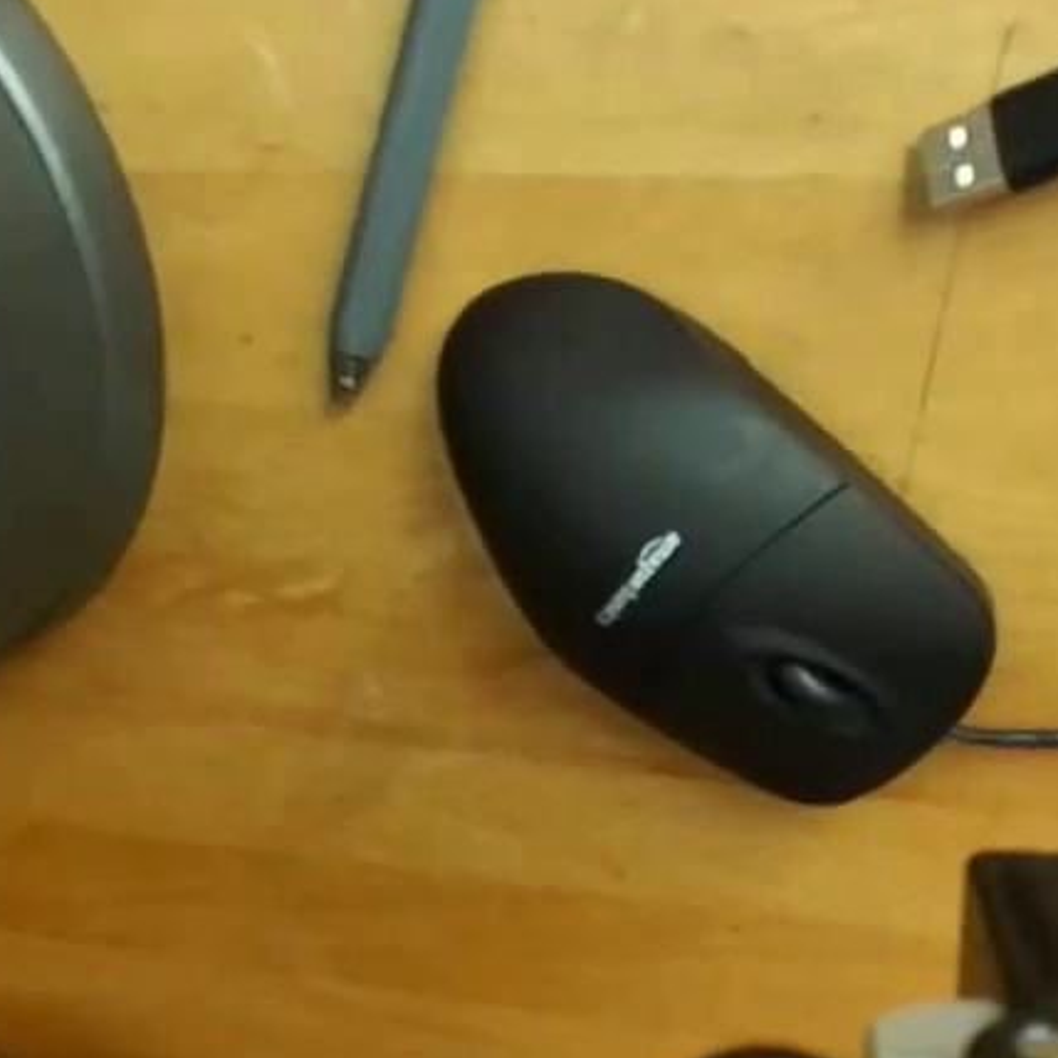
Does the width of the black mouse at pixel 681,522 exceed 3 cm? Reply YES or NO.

YES

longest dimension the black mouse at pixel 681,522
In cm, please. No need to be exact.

11 cm

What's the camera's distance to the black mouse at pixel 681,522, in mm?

287 mm

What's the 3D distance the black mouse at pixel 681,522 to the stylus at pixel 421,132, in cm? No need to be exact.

8 cm

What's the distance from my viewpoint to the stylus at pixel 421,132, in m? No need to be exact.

0.29 m

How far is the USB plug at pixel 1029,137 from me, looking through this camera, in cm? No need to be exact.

26 cm

